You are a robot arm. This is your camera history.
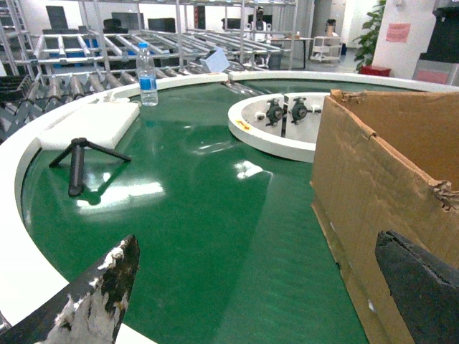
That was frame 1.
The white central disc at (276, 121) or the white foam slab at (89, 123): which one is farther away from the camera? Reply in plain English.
My answer is the white central disc.
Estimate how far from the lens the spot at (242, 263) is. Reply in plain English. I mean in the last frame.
That's 401 mm.
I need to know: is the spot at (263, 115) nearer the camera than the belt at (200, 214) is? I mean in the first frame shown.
No.
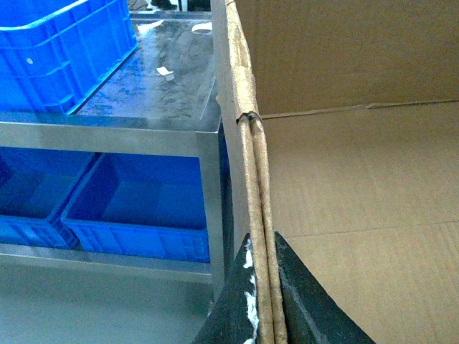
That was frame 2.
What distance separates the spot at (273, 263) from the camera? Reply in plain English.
That's 78 mm.
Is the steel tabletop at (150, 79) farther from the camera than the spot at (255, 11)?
Yes.
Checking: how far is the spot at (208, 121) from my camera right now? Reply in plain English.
525 mm or so.
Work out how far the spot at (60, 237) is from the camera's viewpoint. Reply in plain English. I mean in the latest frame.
It's roughly 839 mm from the lens.
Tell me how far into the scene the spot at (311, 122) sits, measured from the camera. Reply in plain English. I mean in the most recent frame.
Maybe 332 mm.
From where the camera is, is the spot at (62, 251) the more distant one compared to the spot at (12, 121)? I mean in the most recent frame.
Yes.
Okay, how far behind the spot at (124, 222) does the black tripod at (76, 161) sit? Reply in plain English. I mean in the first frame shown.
Looks like 100 mm.
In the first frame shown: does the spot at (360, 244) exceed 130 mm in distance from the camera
Yes.
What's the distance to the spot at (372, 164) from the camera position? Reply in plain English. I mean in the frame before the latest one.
The camera is 283 mm from the spot at (372, 164).
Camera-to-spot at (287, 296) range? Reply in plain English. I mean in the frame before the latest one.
The camera is 355 mm from the spot at (287, 296).
